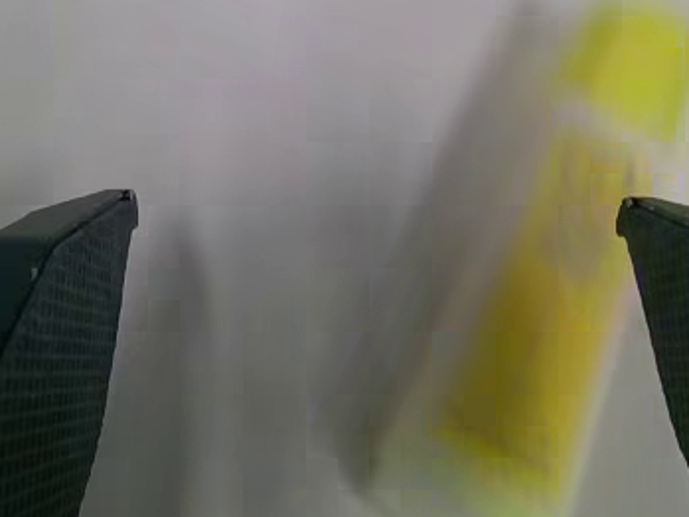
Please tell me the depth of the spot at pixel (271,190) as seen from the camera.

137 millimeters

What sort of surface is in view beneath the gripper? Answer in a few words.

A plain, pale grey surface

How far is the spot at (551,295) from me, looking through this camera?

139 millimeters

How far away does the spot at pixel (336,373) sit from the point where this was shot?

124 millimeters

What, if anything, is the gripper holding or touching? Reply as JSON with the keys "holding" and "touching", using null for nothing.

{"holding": null, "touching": null}

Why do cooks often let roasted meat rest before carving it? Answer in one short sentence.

Resting helps the meat keep more of its juices when it is cut.

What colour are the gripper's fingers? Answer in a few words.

Black or very dark grey

